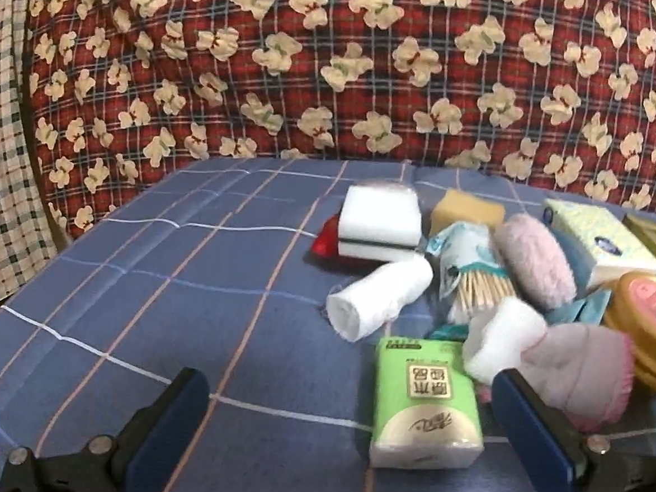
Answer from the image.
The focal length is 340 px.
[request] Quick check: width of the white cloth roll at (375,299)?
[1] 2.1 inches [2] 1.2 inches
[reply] [2]
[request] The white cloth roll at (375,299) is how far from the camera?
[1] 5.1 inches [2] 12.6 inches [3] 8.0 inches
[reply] [3]
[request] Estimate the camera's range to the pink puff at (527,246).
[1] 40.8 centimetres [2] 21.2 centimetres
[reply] [2]
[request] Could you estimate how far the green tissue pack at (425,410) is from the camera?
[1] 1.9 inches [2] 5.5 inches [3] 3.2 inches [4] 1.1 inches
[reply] [2]
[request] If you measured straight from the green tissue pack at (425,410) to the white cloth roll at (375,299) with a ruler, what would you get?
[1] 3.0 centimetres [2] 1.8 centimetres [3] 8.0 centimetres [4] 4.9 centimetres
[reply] [3]
